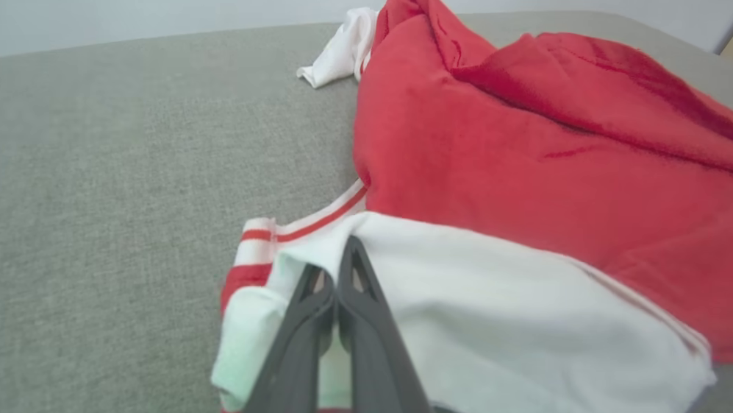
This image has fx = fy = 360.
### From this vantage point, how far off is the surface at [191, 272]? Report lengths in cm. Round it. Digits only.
14

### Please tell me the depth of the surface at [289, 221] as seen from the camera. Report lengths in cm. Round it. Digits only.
16

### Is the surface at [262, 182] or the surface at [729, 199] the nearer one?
surface at [262, 182]

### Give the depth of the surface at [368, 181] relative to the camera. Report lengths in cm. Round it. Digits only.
16

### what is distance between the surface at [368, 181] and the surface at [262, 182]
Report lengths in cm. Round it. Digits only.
6

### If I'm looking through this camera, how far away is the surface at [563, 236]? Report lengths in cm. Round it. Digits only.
18

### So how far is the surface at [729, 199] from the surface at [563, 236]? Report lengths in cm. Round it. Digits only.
12

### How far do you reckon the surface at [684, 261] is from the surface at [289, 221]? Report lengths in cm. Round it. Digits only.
19

